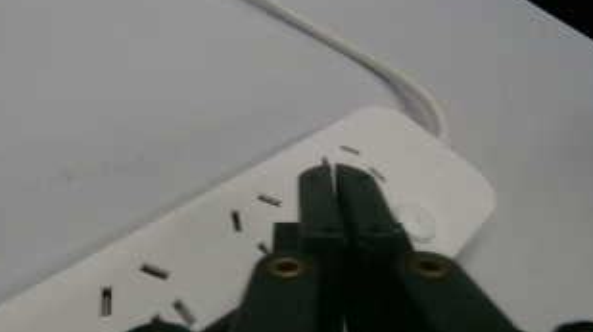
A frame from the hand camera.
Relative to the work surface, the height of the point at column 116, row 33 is 0 cm.
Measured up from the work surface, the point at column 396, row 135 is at 3 cm.
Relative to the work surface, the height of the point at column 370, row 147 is 3 cm.
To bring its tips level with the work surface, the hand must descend 5 cm.
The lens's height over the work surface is 14 cm.
